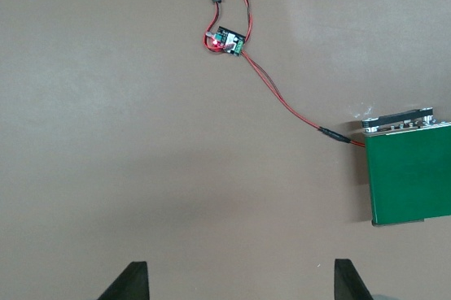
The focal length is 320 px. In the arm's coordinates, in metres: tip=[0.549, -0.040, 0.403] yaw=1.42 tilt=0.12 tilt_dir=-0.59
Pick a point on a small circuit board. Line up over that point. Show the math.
Small circuit board: pixel (229, 39)
Where the gripper would land: (269, 138)
Gap right in the picture ≈ -0.063 m
Gap up in the picture ≈ 0.170 m
Picture right, in the arm's axes = (cos(yaw), sin(yaw)) = (cos(1.42), sin(1.42)) = (0.150, 0.989)
Picture up, in the arm's axes = (-sin(yaw), cos(yaw)) = (-0.989, 0.150)
Move = gap right × picture right + gap up × picture up = -0.063 × (0.150, 0.989) + 0.170 × (-0.989, 0.150) = (-0.178, -0.037) m
New position = tip + move = (0.549, -0.040) + (-0.178, -0.037) = (0.371, -0.077) m
Length of the move = √((-0.178)² + (-0.037)²) = 0.182 m
Lined up before the move (within 0.02 m)? 0.182 ≥ 0.02, so no
